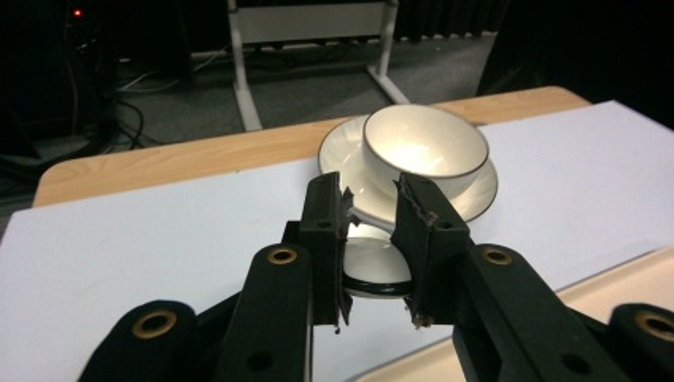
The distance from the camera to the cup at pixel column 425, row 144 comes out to 0.4 m.
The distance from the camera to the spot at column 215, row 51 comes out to 2.0 m.
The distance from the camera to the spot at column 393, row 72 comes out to 2.0 m.
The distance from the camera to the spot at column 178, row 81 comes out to 1.8 m.
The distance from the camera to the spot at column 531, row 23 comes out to 1.2 m.
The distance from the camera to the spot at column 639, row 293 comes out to 0.3 m.
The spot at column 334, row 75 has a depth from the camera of 1.9 m.
